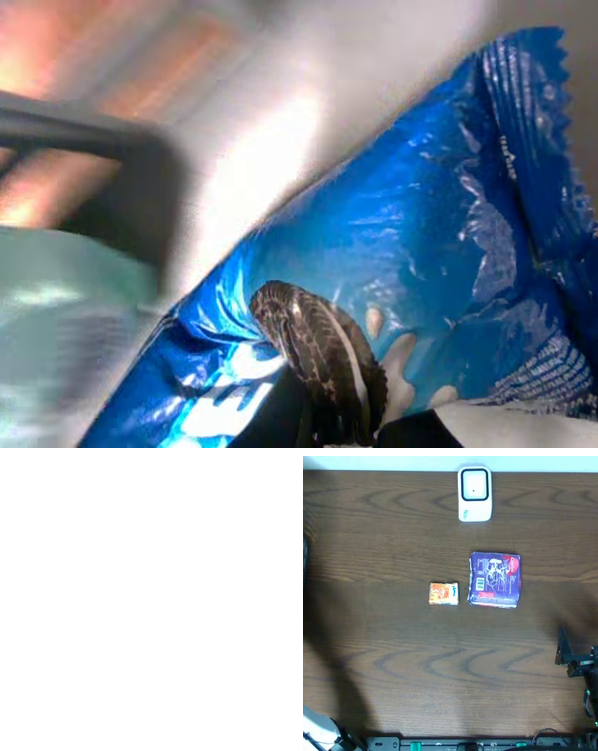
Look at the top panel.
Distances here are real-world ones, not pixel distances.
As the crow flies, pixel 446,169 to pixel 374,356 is 1.4 inches.
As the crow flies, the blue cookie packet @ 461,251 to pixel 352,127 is 1.5 inches.
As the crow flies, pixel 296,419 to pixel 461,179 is 1.9 inches.
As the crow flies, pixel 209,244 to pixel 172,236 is 0.4 inches.
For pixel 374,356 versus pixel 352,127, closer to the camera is pixel 374,356.
